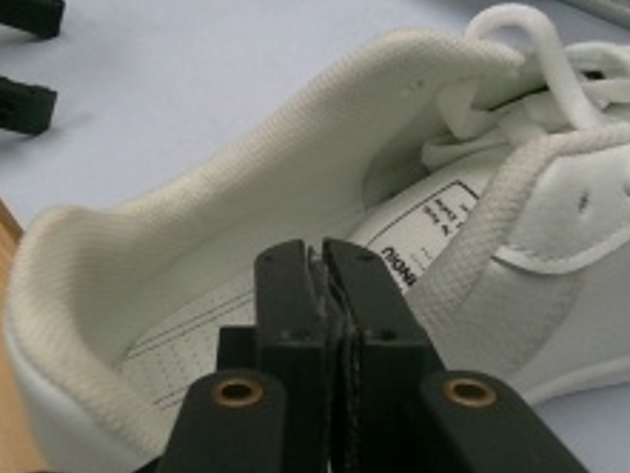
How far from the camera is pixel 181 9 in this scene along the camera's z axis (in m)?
0.342

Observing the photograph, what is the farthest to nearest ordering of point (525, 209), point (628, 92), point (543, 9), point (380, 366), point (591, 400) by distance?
point (543, 9)
point (591, 400)
point (628, 92)
point (525, 209)
point (380, 366)

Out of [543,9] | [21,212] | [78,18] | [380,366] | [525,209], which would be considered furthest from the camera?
[78,18]

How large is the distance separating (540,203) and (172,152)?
0.591 ft

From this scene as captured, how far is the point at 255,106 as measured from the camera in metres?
0.285

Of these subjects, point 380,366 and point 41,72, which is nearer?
point 380,366

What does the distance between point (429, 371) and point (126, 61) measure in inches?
11.21

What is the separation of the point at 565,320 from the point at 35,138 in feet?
0.807

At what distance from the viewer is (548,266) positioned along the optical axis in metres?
0.136

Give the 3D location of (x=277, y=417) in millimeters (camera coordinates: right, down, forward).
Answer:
(-4, 20, 67)

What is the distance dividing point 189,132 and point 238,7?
9.8 cm

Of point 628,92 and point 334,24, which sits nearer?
point 628,92

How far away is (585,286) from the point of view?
0.143 meters

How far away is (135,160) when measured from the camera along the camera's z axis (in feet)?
0.888

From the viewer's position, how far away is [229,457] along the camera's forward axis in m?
0.060

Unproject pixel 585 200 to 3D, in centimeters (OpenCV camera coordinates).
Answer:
(5.8, -0.7, 13.9)

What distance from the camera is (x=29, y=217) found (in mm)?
253

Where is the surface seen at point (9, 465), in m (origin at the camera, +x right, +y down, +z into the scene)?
(-0.106, 0.080, 0.204)

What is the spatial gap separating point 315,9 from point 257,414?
296 mm

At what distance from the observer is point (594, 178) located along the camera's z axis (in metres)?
0.139

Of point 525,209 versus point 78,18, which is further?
point 78,18

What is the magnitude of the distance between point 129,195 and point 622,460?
20.0cm

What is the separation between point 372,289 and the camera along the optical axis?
0.303 feet
